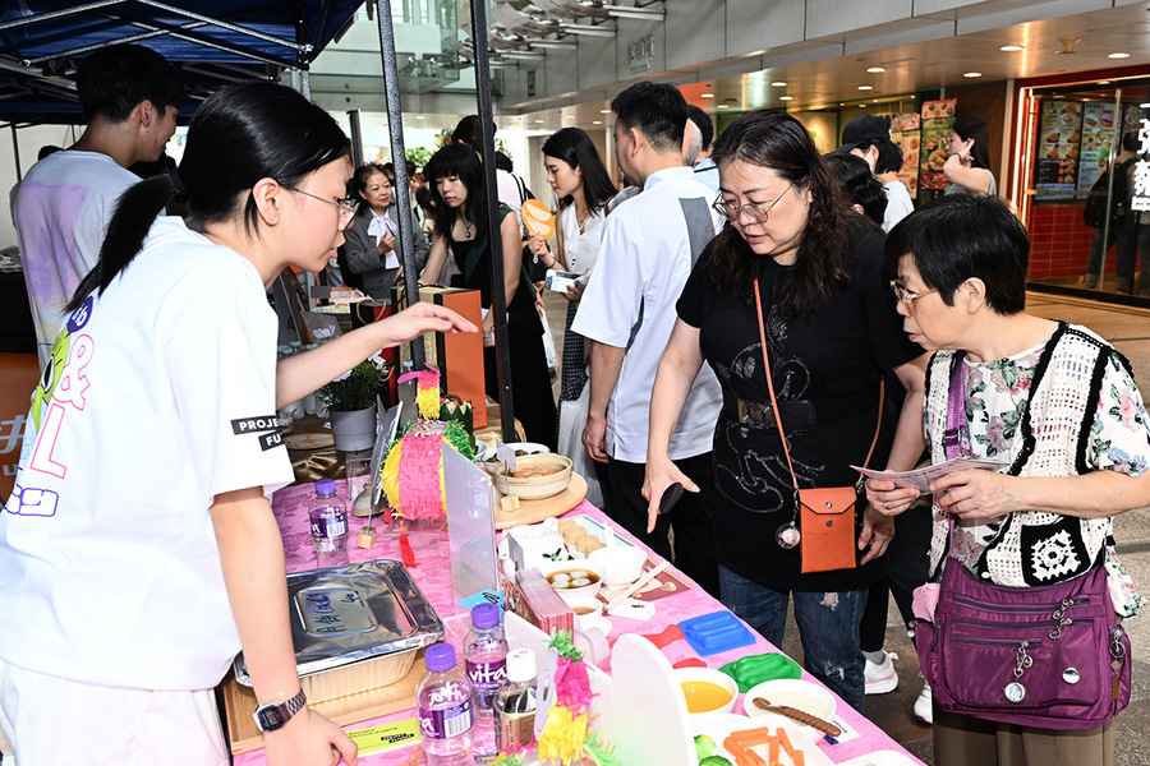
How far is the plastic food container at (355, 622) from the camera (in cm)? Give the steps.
Edge pixels: (293, 645), (440, 619)
Physical size ≈ 21.9 cm
Size in the image = √((440 − 293)² + (645 − 619)²) = 149 px
Focal length ≈ 830 px
Distance from the camera = focal length × physical size / size in the image = 830 × 21.9 / 149 = 122.0 cm
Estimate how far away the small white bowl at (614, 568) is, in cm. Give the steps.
Edge pixels: (588, 560), (646, 560)
Physical size ≈ 10.5 cm
Size in the image = 646 − 588 = 58 px
Distance from the camera = focal length × physical size / size in the image = 830 × 10.5 / 58 = 150.3 cm
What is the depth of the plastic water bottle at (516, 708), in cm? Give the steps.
Edge pixels: (516, 649), (516, 753)
Physical size ≈ 13.0 cm
Size in the image = 753 − 649 = 104 px
Distance from the camera = focal length × physical size / size in the image = 830 × 13.0 / 104 = 103.8 cm
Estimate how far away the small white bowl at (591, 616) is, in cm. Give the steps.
Edge pixels: (565, 598), (609, 633)
Physical size ≈ 9.6 cm
Size in the image = √((609 − 565)² + (633 − 598)²) = 56 px
Distance from the camera = focal length × physical size / size in the image = 830 × 9.6 / 56 = 142.3 cm
